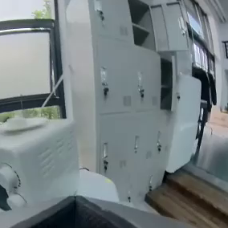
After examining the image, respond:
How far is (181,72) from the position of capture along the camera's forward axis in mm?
1098

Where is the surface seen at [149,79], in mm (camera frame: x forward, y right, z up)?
(919, 263, 254)

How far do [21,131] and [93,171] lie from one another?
0.643 meters

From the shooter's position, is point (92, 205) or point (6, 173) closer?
point (92, 205)

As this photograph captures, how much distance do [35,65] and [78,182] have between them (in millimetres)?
1355

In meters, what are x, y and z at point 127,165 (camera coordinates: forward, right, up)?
(0.897, 0.122, -0.389)

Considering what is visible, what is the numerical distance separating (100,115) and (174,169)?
1.140m

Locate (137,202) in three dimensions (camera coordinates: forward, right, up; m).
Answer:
(1.097, 0.302, -0.897)

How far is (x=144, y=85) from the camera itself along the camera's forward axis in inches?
35.11

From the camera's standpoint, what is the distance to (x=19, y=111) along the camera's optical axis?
1.052 metres

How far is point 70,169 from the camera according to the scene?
0.324 m

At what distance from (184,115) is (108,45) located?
988mm

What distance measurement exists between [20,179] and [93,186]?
349mm

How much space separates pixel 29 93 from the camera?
1.230m

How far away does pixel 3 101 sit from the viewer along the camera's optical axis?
0.854 meters

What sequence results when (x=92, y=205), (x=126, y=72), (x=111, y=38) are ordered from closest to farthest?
(x=92, y=205) < (x=111, y=38) < (x=126, y=72)

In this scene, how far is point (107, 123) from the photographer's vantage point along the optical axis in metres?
0.731

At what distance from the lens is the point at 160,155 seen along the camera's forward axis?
1.145 m

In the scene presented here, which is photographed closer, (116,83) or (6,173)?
(6,173)

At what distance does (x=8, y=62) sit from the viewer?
37.66 inches

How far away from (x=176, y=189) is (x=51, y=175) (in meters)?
1.468

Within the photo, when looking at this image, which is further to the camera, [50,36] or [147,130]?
[50,36]

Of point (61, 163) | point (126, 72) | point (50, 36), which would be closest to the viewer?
point (61, 163)
